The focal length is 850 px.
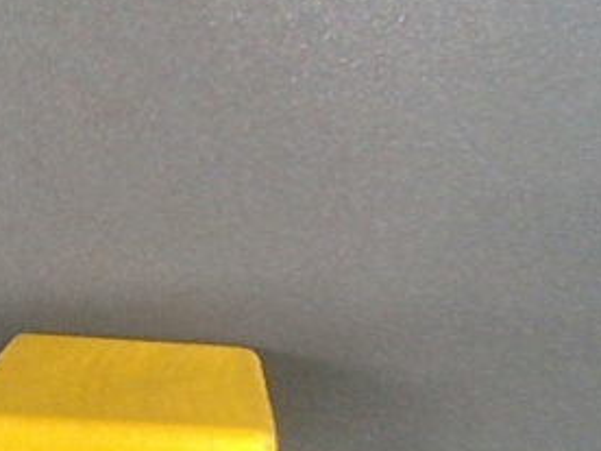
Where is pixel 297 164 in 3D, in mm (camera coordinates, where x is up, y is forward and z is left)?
(12, 168, 1)

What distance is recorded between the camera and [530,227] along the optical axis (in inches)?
6.92

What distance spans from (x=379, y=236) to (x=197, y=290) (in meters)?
0.038

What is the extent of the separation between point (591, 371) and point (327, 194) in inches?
2.53

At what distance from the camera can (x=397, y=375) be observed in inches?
6.89

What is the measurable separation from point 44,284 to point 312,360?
56 mm

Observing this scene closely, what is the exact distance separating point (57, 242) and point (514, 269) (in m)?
0.091

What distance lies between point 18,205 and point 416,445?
94 mm

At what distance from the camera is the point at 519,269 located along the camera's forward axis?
6.94 inches

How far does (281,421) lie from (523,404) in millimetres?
49

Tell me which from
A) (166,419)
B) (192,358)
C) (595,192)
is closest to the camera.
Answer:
(166,419)

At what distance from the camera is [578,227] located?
0.581ft

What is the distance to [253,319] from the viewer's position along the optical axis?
170mm

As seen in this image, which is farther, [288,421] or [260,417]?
[288,421]

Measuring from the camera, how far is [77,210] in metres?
0.163

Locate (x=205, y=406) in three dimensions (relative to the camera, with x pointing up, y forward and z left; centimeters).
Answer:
(-2.8, 13.0, 1.5)

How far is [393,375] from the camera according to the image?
0.175 meters

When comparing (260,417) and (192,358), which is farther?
(192,358)

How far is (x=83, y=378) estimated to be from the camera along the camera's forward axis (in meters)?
0.137

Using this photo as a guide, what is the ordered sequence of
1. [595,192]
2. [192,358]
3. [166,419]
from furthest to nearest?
[595,192], [192,358], [166,419]

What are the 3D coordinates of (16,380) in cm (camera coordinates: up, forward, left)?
(-2.5, 13.2, 4.6)

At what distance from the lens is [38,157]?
0.528 ft
